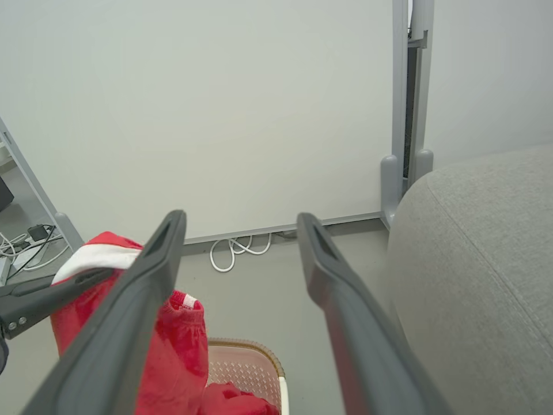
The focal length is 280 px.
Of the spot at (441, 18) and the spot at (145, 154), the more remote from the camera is the spot at (145, 154).
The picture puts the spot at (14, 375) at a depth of 60.9 centimeters.
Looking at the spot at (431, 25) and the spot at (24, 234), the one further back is the spot at (24, 234).
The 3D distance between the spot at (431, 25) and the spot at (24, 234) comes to 182.6 centimeters.
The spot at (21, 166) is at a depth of 70.8 centimeters.
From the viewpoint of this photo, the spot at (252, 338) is 62.7 centimeters away.
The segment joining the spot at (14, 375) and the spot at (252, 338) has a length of 61.2 centimeters.
